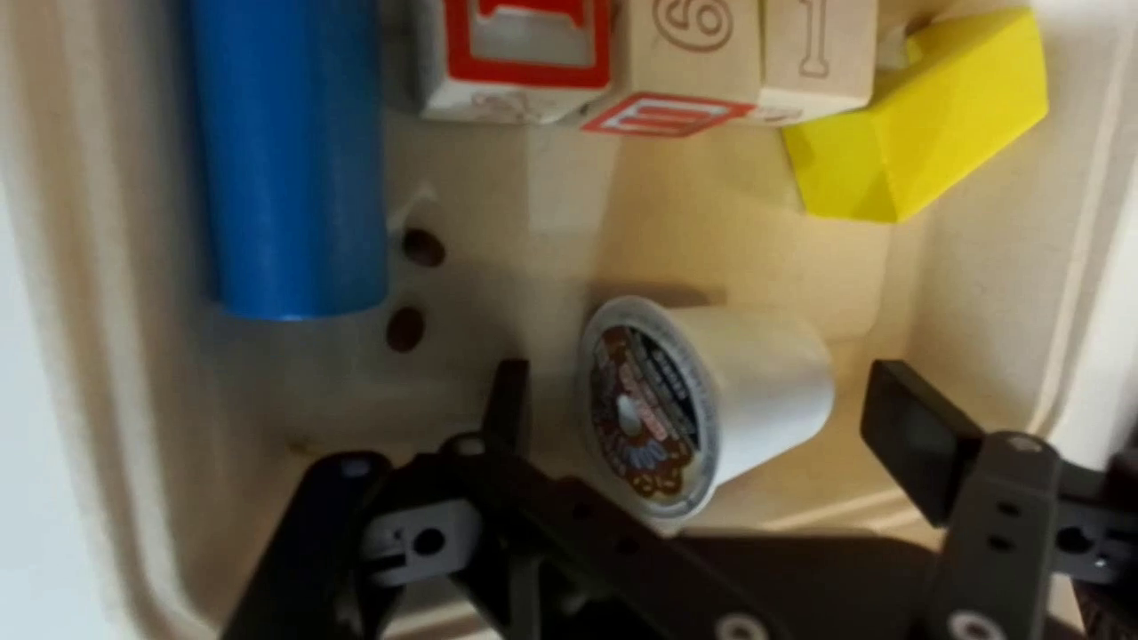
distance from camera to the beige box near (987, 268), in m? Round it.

0.20 meters

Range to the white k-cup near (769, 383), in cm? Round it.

13 centimeters

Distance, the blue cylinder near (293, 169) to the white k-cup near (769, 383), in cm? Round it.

10 centimeters

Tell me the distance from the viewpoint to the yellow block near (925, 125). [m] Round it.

0.15 meters

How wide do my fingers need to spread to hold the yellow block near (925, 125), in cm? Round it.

3 centimeters

